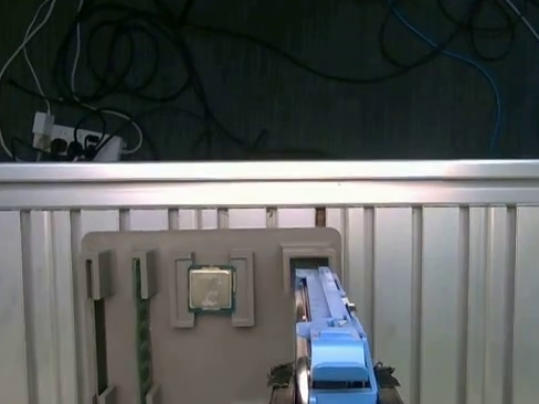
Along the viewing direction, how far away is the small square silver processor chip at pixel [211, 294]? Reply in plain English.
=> About 33.7 centimetres.
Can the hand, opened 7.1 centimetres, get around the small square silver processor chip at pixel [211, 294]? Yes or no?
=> Yes
